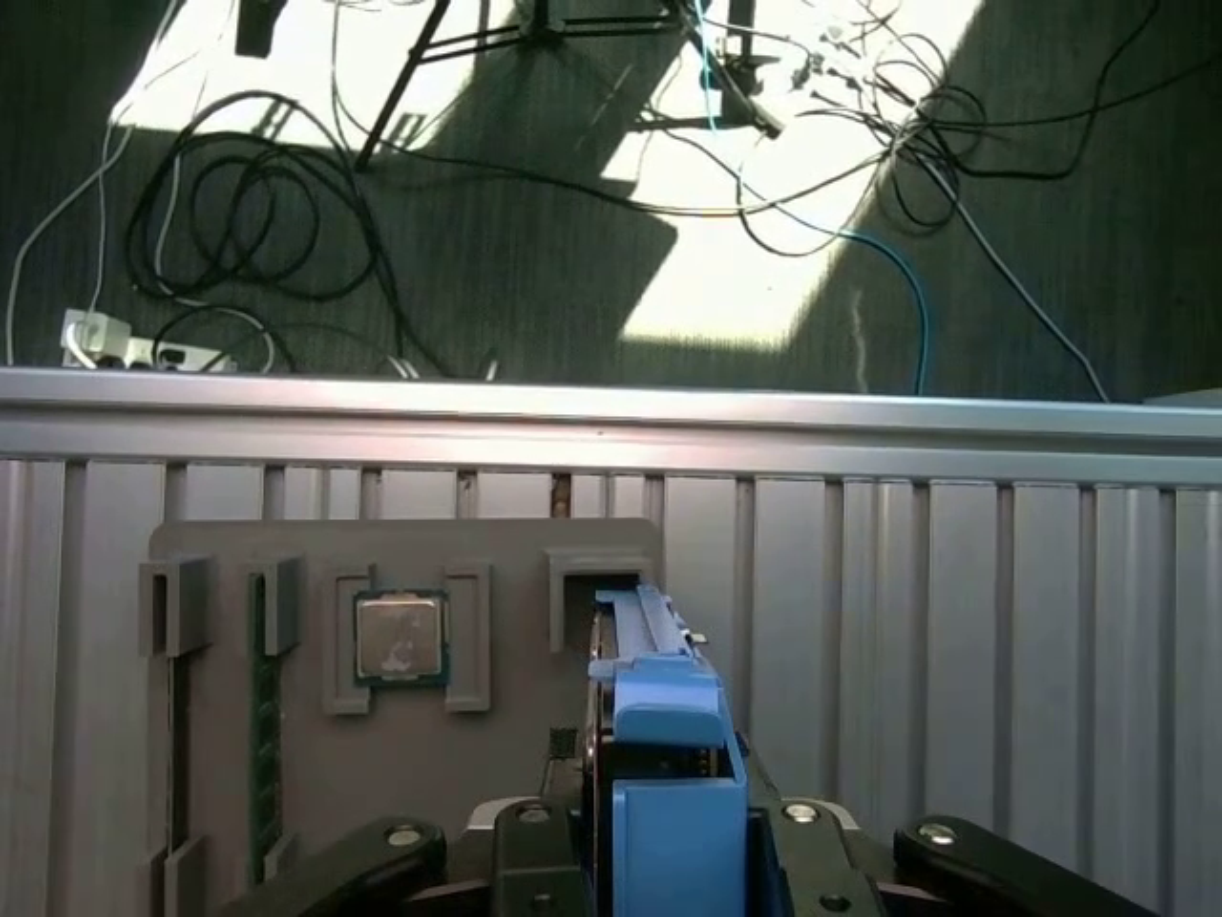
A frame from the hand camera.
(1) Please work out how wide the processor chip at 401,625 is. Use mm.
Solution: 34 millimetres.
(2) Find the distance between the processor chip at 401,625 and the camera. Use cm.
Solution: 29.7 centimetres.
